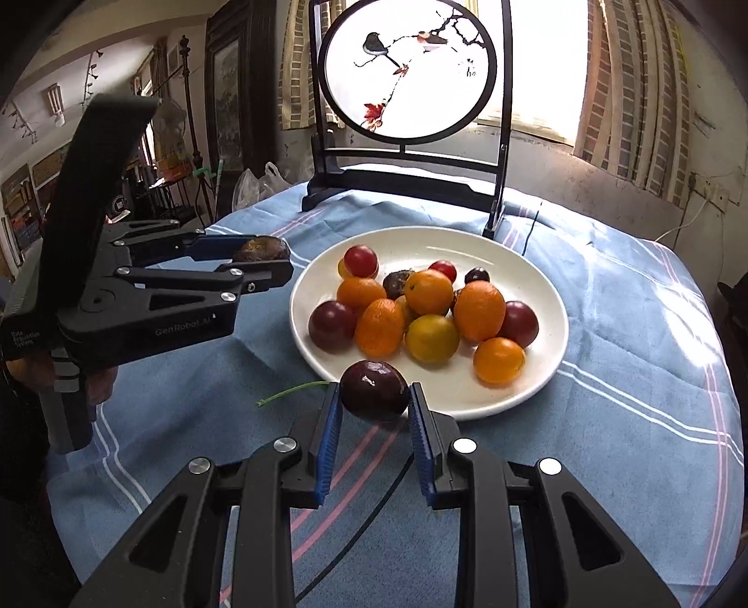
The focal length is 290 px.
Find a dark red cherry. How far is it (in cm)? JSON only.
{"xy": [374, 390], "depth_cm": 11.1}
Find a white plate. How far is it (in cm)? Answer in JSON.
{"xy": [537, 383], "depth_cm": 16.9}
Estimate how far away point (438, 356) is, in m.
0.208
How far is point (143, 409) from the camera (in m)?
0.187
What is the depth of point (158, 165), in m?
2.080
